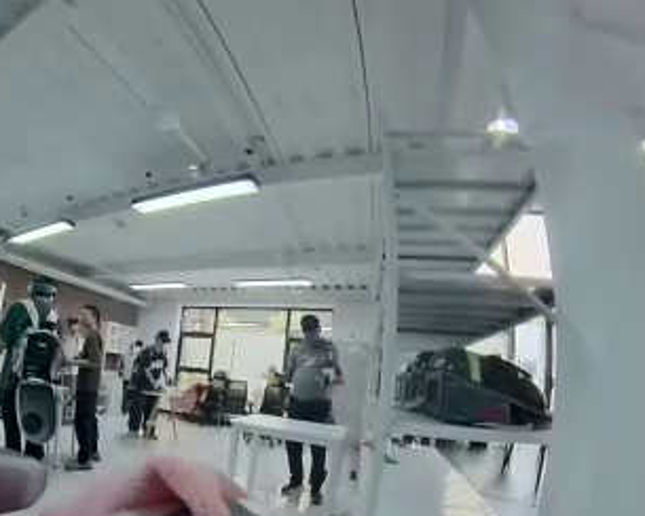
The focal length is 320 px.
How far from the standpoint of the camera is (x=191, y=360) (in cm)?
471.9

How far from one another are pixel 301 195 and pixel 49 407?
9.706 feet

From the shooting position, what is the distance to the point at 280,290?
516.1 centimetres

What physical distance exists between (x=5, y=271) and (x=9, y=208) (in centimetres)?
135.1

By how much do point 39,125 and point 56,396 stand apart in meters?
2.221

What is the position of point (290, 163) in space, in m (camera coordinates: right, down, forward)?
(-0.245, -0.803, 2.785)

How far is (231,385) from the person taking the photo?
188.75 inches

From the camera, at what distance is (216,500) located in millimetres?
73

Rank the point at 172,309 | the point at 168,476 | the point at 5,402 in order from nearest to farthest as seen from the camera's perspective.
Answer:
the point at 168,476, the point at 5,402, the point at 172,309

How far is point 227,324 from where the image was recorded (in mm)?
4959

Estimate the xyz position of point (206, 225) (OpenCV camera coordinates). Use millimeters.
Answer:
(-1397, -447, 3818)

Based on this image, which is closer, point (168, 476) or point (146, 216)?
point (168, 476)

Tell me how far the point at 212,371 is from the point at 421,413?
14.591 feet

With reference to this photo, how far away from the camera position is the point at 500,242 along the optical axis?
1.607 metres

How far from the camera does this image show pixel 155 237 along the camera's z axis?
159.10 inches

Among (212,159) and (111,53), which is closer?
(111,53)

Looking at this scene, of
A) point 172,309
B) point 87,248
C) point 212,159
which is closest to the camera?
point 212,159

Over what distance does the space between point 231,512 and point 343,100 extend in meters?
2.462

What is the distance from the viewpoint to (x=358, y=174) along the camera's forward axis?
268.1cm

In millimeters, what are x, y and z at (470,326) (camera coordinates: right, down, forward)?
(724, 299, 1549)

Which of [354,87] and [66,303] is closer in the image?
[354,87]

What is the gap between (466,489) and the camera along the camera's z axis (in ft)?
4.587

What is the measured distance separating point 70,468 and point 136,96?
3.184 m
